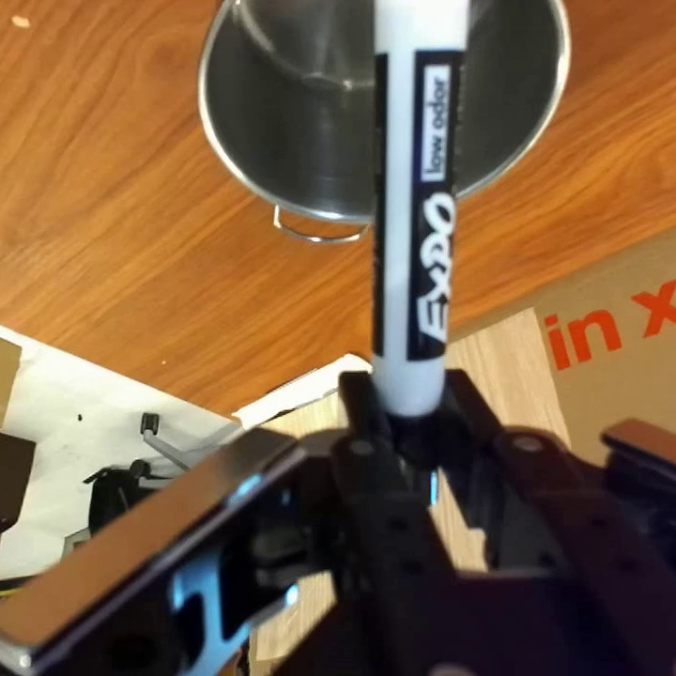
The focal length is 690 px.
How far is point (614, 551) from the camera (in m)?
0.090
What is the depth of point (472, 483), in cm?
13.9
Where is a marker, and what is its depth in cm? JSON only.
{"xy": [420, 156], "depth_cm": 12.9}
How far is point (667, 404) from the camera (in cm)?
30.9
